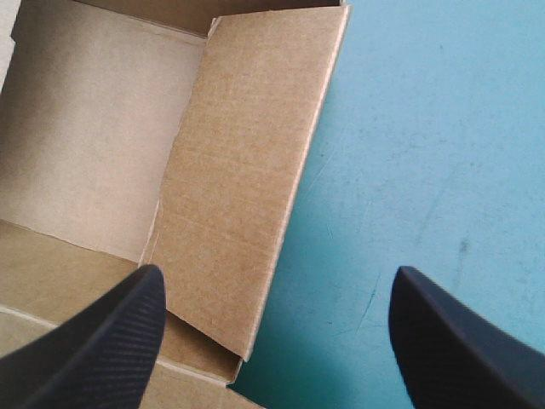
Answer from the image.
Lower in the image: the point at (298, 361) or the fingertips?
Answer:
The point at (298, 361).
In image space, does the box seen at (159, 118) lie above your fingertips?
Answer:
Yes.
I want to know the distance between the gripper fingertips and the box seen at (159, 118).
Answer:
9.1 in.
